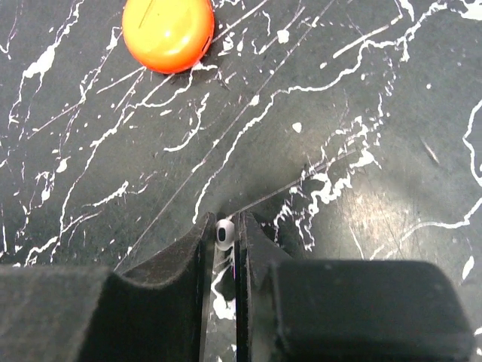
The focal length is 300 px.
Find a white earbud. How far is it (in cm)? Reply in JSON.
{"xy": [224, 228], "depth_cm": 15.3}
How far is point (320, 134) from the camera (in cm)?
15.0
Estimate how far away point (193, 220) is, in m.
0.17
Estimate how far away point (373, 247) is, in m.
0.14
